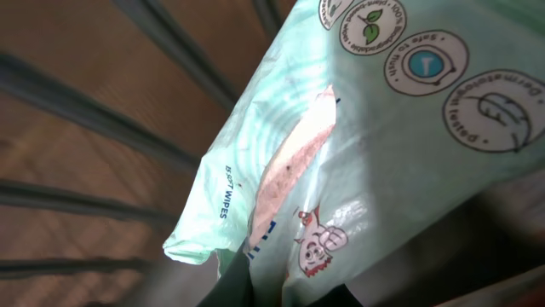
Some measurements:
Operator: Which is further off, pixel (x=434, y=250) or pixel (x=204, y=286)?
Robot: pixel (x=204, y=286)
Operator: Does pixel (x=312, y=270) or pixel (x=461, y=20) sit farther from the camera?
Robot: pixel (x=461, y=20)
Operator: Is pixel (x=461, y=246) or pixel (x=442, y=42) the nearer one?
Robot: pixel (x=442, y=42)
